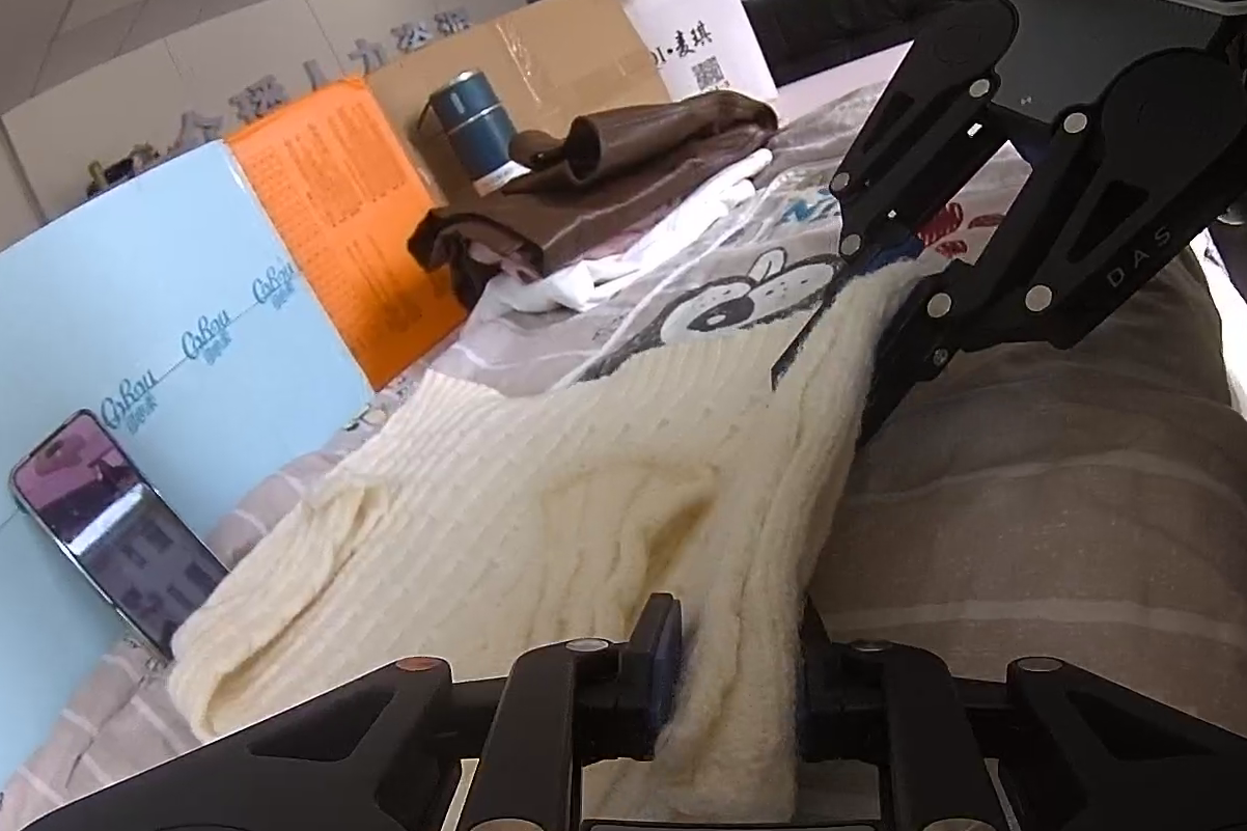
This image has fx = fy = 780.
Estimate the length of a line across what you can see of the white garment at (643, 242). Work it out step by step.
Real span ≈ 24.1 cm
Endpoints: (481, 321), (756, 189)
Span in pixels = sqrt((756 - 481)^2 + (321 - 189)^2) = 305 px
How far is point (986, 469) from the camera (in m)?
0.193
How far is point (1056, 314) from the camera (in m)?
0.167
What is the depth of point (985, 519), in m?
0.179
